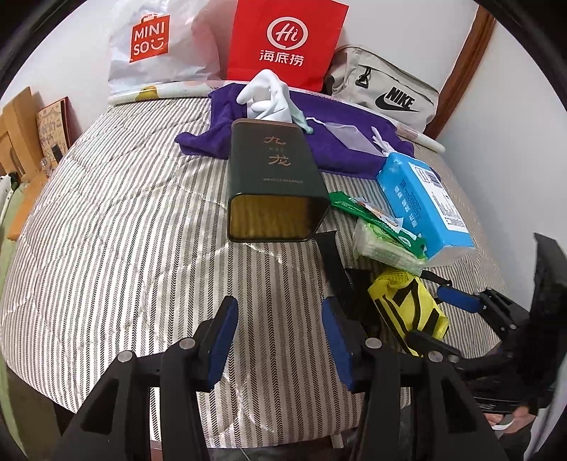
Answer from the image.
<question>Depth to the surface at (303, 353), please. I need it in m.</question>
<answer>0.16</answer>
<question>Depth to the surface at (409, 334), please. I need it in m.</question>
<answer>0.15</answer>
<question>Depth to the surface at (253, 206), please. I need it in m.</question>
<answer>0.16</answer>
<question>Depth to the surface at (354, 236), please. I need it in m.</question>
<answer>0.23</answer>
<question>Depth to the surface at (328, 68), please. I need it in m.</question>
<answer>0.40</answer>
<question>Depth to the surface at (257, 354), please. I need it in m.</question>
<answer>0.15</answer>
